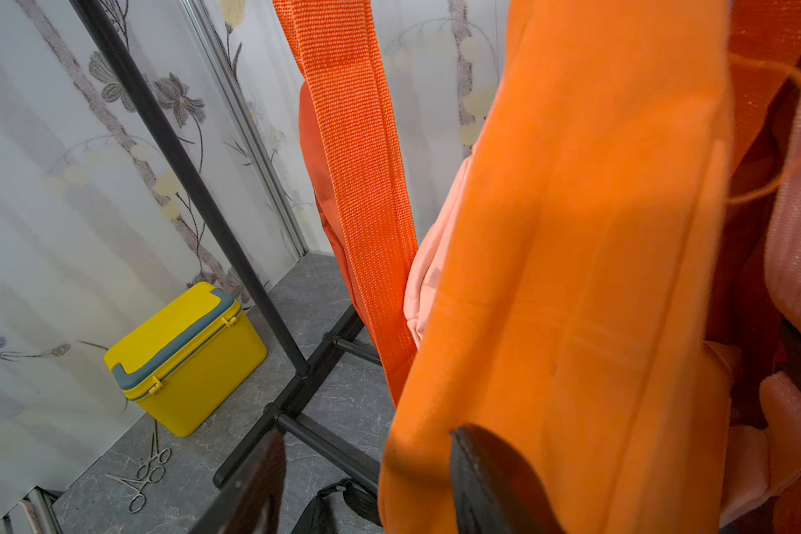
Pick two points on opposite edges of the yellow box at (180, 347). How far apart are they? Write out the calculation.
Physical size: about 20.5 cm
Opposite edges: (156, 314), (221, 402)
Size in the image = sqrt((221 - 156)^2 + (402 - 314)^2) = 109 px
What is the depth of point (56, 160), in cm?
56.3
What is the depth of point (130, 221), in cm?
66.3
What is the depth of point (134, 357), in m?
0.537
